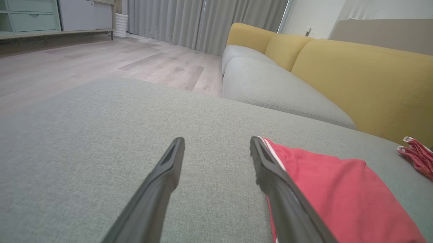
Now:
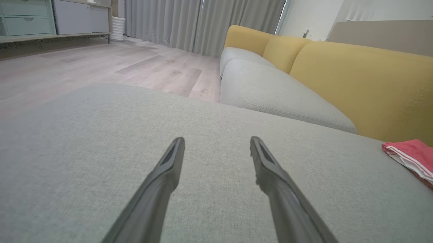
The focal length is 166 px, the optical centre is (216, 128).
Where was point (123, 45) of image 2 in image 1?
[126, 42]
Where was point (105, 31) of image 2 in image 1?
[108, 27]
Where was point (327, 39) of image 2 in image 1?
[329, 38]
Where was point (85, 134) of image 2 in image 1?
[99, 121]
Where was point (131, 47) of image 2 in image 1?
[134, 44]
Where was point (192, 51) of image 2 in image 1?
[194, 48]
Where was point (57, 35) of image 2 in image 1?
[62, 31]
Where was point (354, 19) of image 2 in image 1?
[357, 17]
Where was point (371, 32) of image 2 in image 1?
[373, 31]
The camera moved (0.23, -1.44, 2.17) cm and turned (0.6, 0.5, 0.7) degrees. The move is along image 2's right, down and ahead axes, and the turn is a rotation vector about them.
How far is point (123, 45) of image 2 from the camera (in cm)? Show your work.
Same point in image 1: (126, 42)
Lens distortion: small
Corrected for the turn = (126, 42) rotated by (-0.6, -0.5, -0.7) degrees = (124, 45)
Parallax in x = 124 - 123 = 1 px, too small to triangulate
Depth by eye ≈ 257.6 cm
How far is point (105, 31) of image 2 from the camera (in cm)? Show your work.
Same point in image 1: (108, 27)
Lens distortion: too large to triangulate
Depth by eye ≈ 227.9 cm
